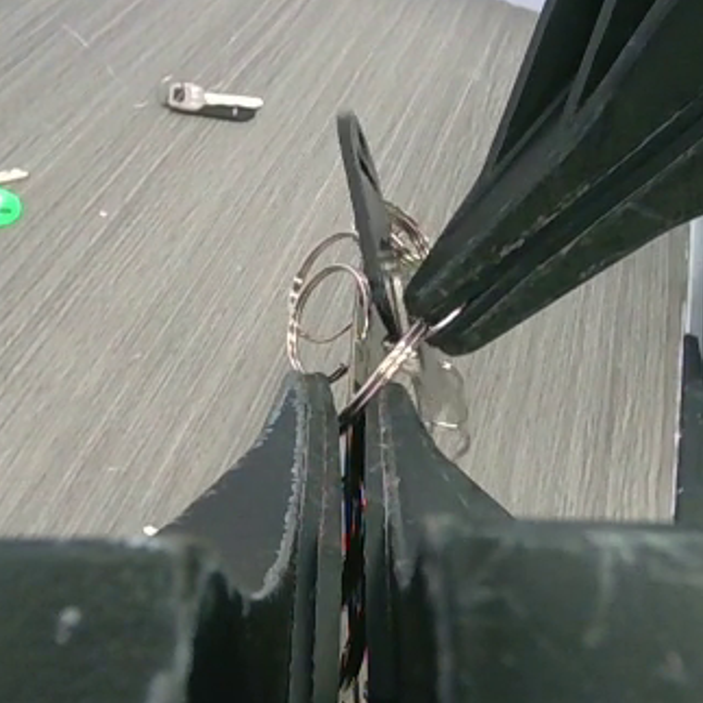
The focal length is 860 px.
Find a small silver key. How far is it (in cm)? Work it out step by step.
Location: (186, 99)
Endpoints: (166, 93), (257, 112)
Apparent size = sqrt((257 - 166)^2 + (112 - 93)^2) = 93 px
Physical size: about 5.2 cm
Depth = focal length * physical size / apparent size = 860 * 5.2 / 93 = 48.1 cm
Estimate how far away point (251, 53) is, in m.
0.54
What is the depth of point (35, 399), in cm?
33.0
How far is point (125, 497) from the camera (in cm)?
30.8
